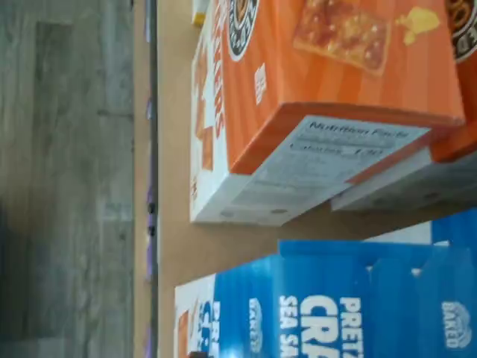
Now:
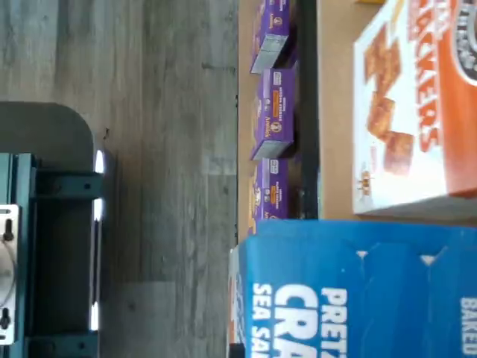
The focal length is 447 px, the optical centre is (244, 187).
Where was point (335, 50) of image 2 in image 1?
[173, 66]
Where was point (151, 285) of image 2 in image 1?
[37, 342]
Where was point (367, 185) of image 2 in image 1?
[195, 189]
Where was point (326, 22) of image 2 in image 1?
[164, 41]
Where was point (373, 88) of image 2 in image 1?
[197, 95]
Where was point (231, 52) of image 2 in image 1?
[128, 99]
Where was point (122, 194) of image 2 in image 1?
[5, 245]
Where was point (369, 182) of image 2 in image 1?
[196, 185]
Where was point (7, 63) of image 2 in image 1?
out of view
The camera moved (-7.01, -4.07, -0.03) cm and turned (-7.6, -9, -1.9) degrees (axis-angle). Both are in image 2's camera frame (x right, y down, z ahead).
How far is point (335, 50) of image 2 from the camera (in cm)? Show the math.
Same point in image 1: (173, 66)
Lens distortion: small
With the camera's turn undone = (173, 66) rotated by (7.6, 9, 1.9) degrees = (247, 0)
Disparity in x = 247 - 335 = -88 px
Pixels from centre = 247 - 244 = 3 px
Depth = (focal length · move right - pixels from centre · move ahead) / disparity = (447 · (-7.01) - 3 · (-0.03)) / (-88) = (-3133.47 - (-0.09)) / (-88) = -3133.38 / (-88) = 35.6 cm
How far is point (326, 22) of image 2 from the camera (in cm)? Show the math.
Same point in image 1: (164, 41)
Lens distortion: small
With the camera's turn undone = (164, 41) rotated by (7.6, 9, 1.9) degrees = (239, -27)
Disparity in x = 239 - 326 = -87 px
Pixels from centre = 239 - 244 = -5 px
Depth = (focal length · move right - pixels from centre · move ahead) / disparity = (447 · (-7.01) - (-5) · (-0.03)) / (-87) = (-3133.47 - 0.15) / (-87) = -3133.62 / (-87) = 36.0 cm
